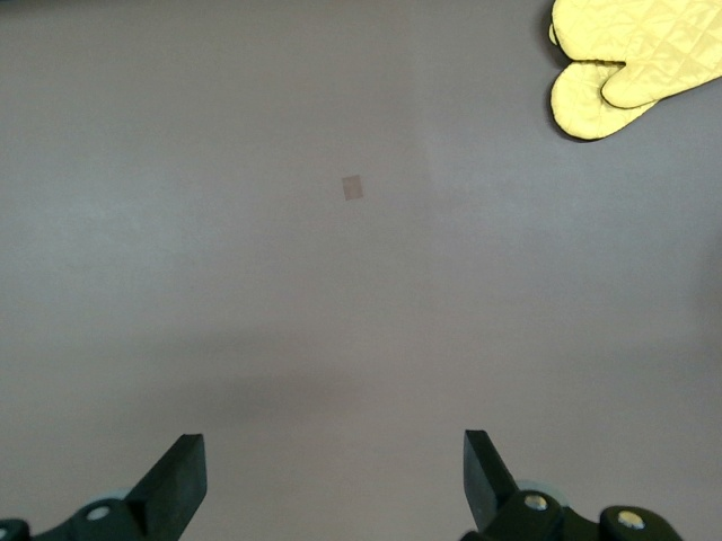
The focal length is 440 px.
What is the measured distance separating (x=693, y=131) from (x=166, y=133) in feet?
2.211

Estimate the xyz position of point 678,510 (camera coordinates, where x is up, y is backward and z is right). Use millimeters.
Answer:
(-309, -570, 412)

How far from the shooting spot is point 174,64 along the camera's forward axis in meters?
0.566

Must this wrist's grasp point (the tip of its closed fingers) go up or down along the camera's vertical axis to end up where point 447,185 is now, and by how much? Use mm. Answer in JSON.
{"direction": "up", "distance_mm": 178}

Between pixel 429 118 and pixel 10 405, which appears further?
pixel 10 405

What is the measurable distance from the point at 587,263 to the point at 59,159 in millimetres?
708

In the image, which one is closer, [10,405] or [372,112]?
[372,112]

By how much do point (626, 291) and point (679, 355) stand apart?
0.109 meters

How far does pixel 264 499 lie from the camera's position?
593mm

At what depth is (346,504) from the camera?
58.8 centimetres

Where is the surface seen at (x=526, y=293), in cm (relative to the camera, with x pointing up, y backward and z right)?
(-2.4, -56.4, 20.9)

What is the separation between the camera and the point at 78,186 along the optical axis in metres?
0.580

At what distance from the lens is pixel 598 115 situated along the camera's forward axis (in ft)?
1.752

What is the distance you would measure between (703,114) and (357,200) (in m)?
0.446

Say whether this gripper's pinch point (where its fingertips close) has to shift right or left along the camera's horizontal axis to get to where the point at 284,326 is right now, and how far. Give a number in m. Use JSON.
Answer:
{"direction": "left", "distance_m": 0.095}

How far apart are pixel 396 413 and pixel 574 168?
0.391m

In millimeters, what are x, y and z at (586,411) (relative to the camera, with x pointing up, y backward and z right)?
(-179, -569, 290)

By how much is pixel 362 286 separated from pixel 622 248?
0.336 m

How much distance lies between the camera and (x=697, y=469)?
0.567 m

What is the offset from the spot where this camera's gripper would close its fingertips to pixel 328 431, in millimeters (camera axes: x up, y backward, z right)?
(-146, -419, -37)

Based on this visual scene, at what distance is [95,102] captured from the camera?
57.3 cm

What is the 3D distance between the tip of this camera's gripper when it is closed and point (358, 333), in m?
0.410

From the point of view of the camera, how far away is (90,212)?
1.907 feet

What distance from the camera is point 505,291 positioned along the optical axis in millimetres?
565
